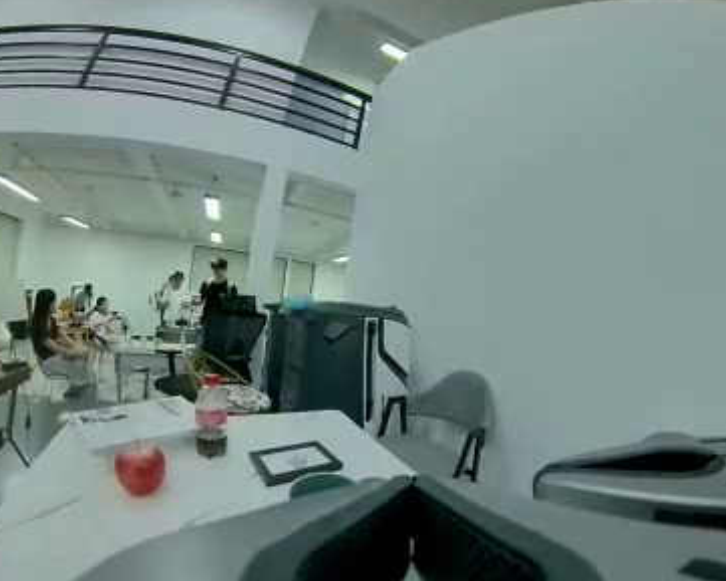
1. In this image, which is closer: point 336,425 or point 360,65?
Point 336,425.
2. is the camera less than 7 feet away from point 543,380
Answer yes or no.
Yes.
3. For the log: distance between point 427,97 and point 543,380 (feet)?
7.5 feet.
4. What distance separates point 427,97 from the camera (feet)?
7.4 feet.
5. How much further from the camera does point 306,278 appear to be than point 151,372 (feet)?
12.8 feet.
